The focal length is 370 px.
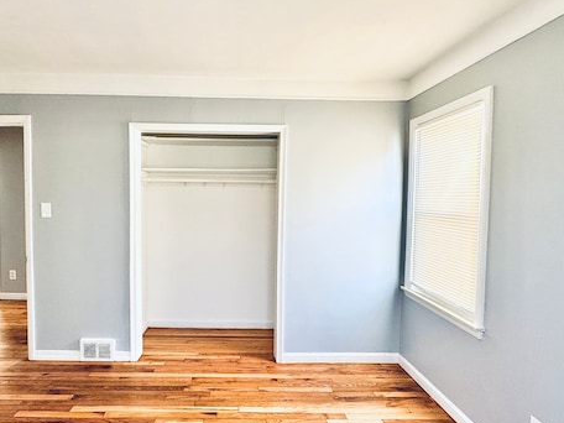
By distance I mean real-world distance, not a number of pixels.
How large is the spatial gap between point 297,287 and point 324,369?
2.30ft

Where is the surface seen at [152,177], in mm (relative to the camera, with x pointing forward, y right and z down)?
(3751, -1381, -360)

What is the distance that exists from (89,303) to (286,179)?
6.40ft

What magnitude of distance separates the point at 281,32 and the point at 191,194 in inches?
84.1

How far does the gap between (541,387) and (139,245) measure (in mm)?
2730

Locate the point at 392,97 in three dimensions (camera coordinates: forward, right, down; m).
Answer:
(3.18, 0.89, -0.95)

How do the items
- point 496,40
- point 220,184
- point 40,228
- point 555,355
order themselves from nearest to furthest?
point 555,355 → point 496,40 → point 40,228 → point 220,184

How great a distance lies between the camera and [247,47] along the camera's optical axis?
238 cm

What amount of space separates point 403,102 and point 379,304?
172 cm

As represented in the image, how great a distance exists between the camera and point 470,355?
2399 millimetres

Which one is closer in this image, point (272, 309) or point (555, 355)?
point (555, 355)

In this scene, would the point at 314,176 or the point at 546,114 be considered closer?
the point at 546,114

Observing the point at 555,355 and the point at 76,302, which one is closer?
the point at 555,355

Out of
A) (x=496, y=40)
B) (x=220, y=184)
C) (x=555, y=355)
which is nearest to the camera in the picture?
(x=555, y=355)

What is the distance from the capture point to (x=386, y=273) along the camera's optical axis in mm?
3260

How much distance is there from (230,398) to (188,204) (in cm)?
201

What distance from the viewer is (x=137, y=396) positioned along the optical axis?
2.50m

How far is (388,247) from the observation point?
3.25 m

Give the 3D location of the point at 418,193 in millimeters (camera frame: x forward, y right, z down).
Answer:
(3057, 1054, -142)

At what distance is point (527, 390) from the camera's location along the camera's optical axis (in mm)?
1970

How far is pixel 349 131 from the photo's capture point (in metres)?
3.15

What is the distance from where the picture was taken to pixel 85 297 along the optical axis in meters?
2.90

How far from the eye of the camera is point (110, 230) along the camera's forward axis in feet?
9.54
